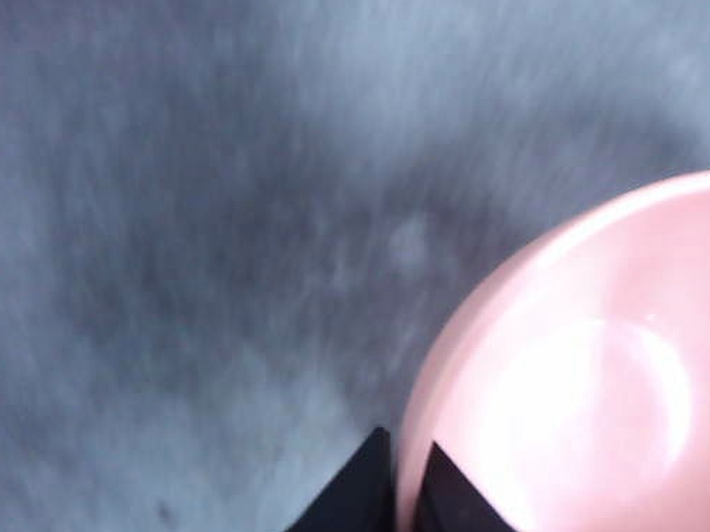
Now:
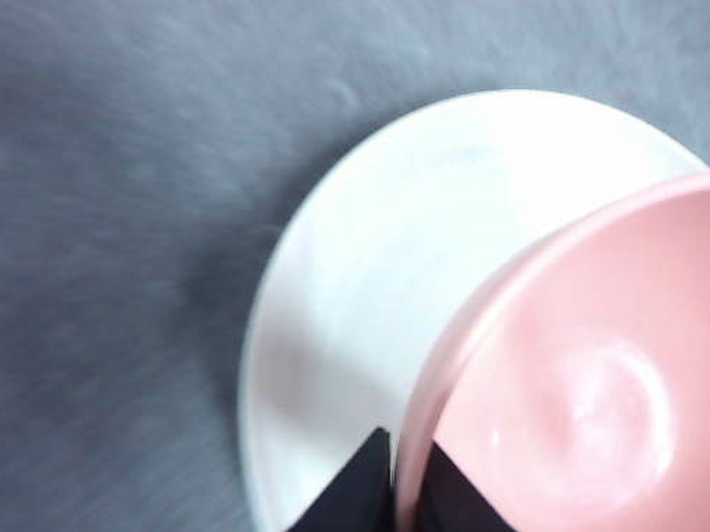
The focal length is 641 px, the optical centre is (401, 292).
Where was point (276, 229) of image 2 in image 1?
out of view
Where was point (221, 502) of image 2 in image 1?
out of view
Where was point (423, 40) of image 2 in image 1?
out of view
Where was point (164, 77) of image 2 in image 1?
out of view
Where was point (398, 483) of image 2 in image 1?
on the gripper
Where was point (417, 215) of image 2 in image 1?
out of view
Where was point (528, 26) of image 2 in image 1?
out of view
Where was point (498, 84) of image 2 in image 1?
out of view
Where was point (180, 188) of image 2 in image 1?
out of view
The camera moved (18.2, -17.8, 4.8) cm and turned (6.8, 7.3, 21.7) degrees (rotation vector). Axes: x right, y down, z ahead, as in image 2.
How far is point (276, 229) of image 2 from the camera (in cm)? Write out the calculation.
In image 1: out of view, so can't triangulate
Depth ≈ 21.1 cm
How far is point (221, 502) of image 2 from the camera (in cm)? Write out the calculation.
In image 1: out of view, so can't triangulate
Depth ≈ 18.9 cm
